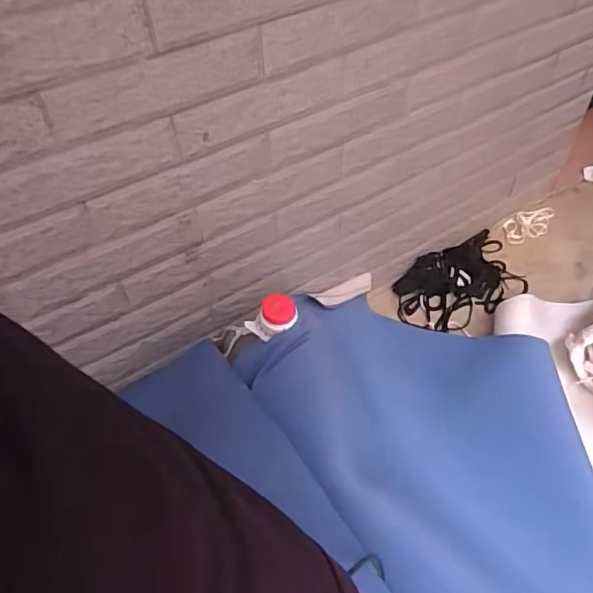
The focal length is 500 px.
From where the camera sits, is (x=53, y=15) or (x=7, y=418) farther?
(x=53, y=15)

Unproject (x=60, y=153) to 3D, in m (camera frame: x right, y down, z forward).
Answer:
(-0.242, -0.147, 0.516)

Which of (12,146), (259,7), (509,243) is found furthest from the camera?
(509,243)

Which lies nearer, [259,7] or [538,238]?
[259,7]

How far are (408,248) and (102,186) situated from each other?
659 mm

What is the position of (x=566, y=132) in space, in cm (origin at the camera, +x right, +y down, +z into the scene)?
(60.2, -36.6, 112.3)

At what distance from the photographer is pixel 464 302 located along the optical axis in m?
1.077

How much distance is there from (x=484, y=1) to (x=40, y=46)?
611 millimetres

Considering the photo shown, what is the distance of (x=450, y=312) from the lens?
106.4cm

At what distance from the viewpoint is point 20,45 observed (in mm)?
435

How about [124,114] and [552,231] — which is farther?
[552,231]

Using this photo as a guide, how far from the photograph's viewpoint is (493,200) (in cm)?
113.0

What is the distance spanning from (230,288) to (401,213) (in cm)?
36.5

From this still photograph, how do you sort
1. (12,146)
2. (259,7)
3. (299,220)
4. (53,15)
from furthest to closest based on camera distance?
(299,220), (259,7), (12,146), (53,15)

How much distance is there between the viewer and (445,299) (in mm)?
1077

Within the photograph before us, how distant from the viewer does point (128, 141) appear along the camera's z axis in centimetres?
55.0

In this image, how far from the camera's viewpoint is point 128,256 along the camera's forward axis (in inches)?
25.29

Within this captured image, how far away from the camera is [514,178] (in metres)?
1.117

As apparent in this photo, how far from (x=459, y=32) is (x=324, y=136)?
0.262m

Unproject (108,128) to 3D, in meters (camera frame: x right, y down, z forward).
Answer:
(-0.197, -0.176, 0.527)

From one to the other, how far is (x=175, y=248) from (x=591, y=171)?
1.157 metres

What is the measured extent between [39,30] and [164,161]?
18.4 cm

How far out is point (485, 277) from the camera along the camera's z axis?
1119mm
